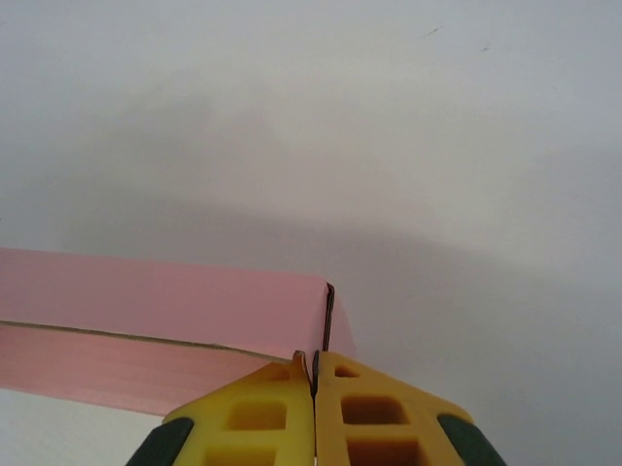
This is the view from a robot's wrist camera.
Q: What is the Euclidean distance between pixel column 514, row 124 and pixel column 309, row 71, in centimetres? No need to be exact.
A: 15 cm.
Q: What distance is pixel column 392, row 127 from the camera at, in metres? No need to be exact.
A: 0.25 m.
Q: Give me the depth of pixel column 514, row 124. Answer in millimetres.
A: 233 mm.
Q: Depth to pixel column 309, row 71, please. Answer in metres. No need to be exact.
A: 0.28 m.
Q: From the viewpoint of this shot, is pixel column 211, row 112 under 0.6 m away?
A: Yep.
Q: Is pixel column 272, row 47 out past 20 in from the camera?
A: Nope.
